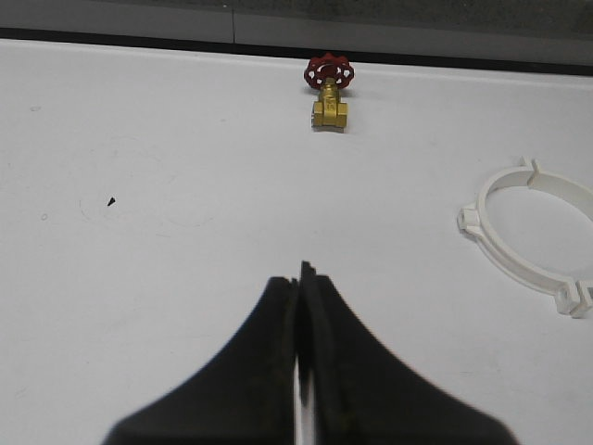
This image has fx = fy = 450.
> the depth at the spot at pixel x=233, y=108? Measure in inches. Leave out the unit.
18.7
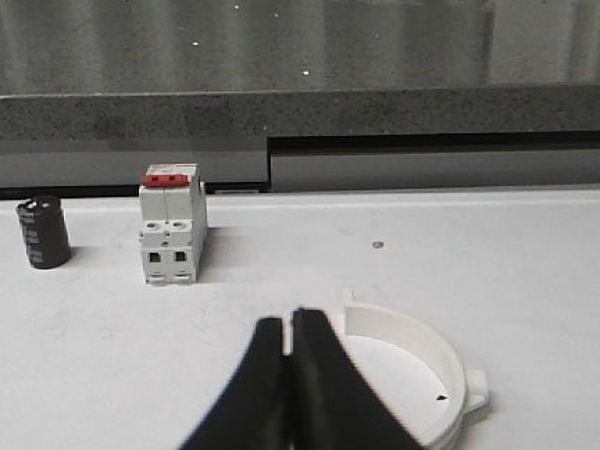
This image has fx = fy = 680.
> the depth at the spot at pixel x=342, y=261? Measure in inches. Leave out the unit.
19.7
